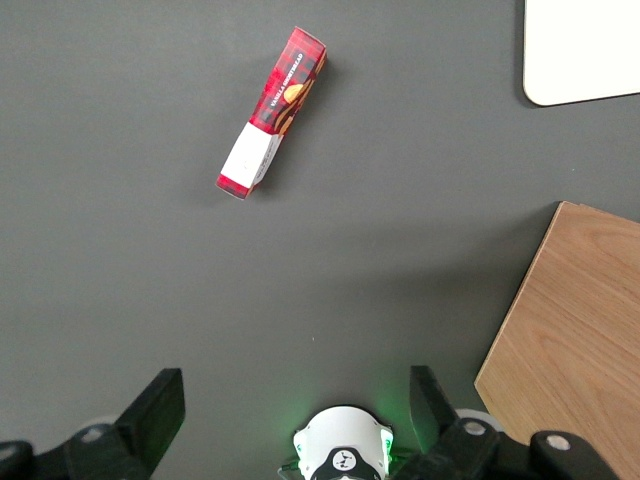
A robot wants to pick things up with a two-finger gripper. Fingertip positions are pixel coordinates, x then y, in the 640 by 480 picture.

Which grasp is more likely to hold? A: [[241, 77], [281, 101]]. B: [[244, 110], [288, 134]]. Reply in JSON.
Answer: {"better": "B", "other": "finger_hits_object"}

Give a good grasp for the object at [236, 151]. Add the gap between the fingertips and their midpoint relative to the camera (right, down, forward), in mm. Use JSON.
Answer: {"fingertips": [[249, 106], [288, 129]], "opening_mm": 55, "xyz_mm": [-68, -160, 488]}

